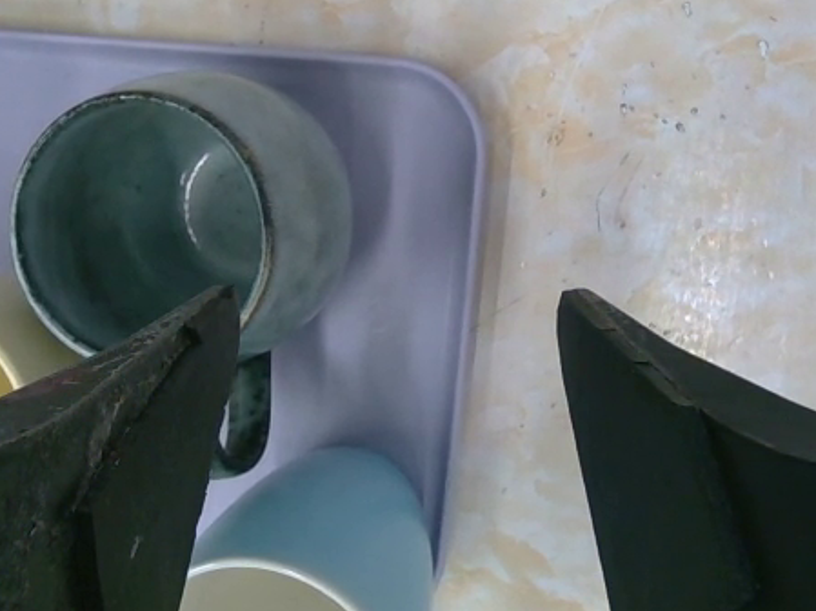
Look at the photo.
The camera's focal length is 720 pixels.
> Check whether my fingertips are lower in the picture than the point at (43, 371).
No.
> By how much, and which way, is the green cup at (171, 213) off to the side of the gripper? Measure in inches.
Close to 3.5 inches left.
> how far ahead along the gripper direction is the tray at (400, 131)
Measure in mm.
116 millimeters forward.
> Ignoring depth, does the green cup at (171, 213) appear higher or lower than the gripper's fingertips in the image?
In the image, the green cup at (171, 213) appears higher than the gripper's fingertips.
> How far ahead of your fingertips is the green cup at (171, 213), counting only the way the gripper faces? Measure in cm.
Still 9.5 centimeters.
